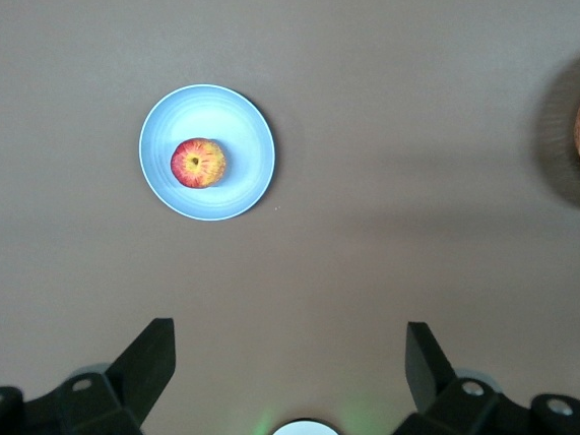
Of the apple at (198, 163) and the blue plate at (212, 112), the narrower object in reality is the apple.
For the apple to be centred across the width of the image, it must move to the right.
